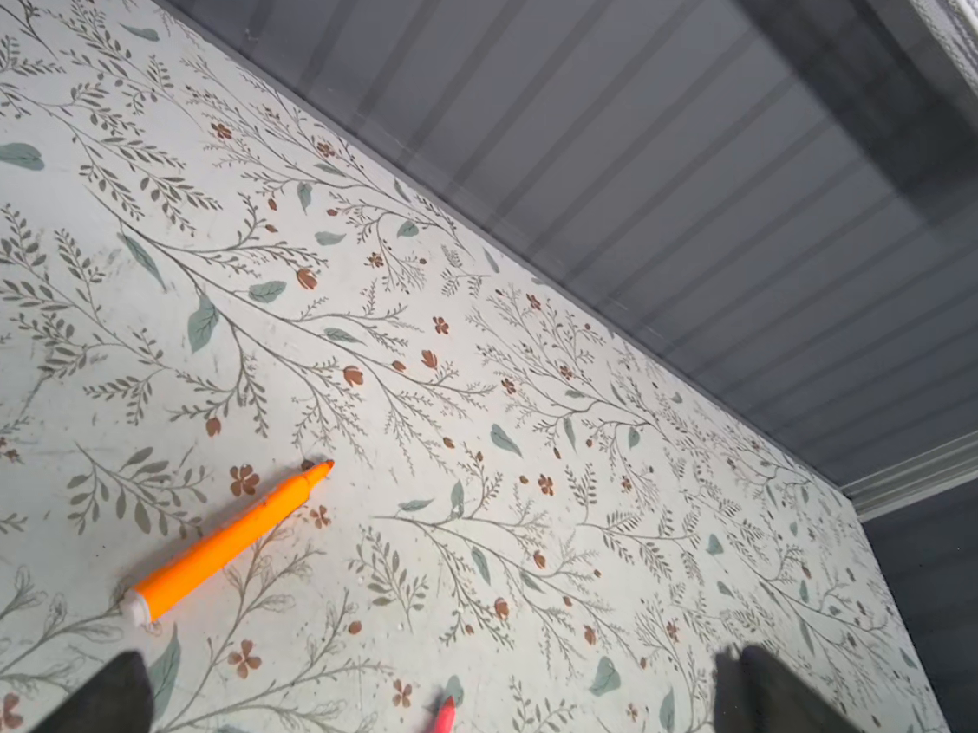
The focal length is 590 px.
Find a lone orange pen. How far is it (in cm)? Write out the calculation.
Pixel: (225, 543)
Edge pixels: (129, 616), (328, 460)
Size in the image = sqrt((328 - 129)^2 + (616 - 460)^2) = 253 px
Real size ≈ 11.6 cm
Distance from the camera = focal length * real size / size in the image = 590 * 11.6 / 253 = 27.1 cm
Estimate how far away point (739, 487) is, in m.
0.64
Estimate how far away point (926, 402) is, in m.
0.75
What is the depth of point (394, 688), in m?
0.29
